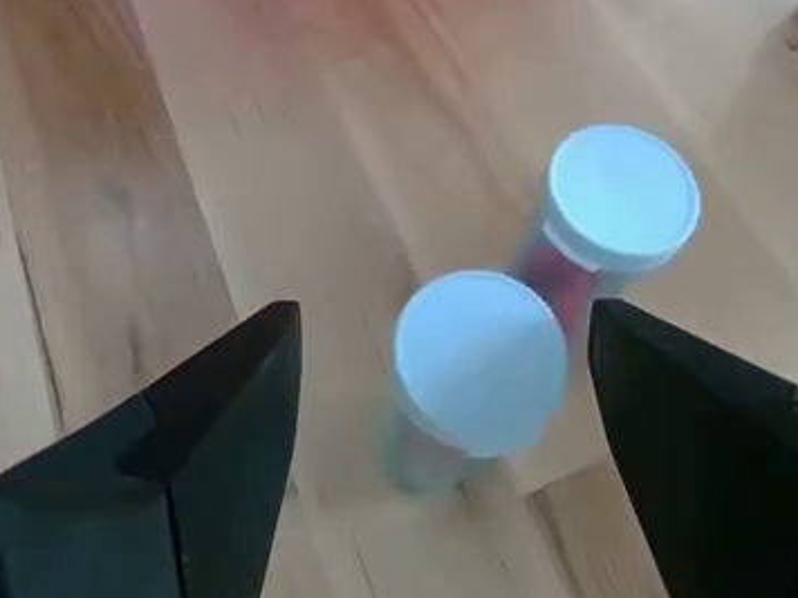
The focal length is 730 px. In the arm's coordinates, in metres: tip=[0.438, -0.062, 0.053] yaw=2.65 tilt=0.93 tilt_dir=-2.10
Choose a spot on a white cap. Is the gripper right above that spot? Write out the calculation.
White cap: at (478, 346)
Spot straight below the gripper: (458, 329)
Gap right in the picture ≈ 0.003 m
Gap up in the picture ≈ -0.003 m
Picture right, in the arm's axes = (cos(yaw), sin(yaw)) = (cos(2.65), sin(2.65)) = (-0.882, 0.472)
Picture up, in the arm's axes = (-sin(yaw), cos(yaw)) = (-0.472, -0.882)
Move = gap right * picture right + gap up * picture up = 0.003 * (-0.882, 0.472) + (-0.003) * (-0.472, -0.882) = (-0.001, 0.004) m
Goal = tip + move = (0.438, -0.062) + (-0.001, 0.004) = (0.437, -0.058) m
Length of the move = sqrt((-0.001)^2 + 0.004^2) = 0.004 m
Lined up (within 0.02 m)? 0.004 < 0.02, so yes
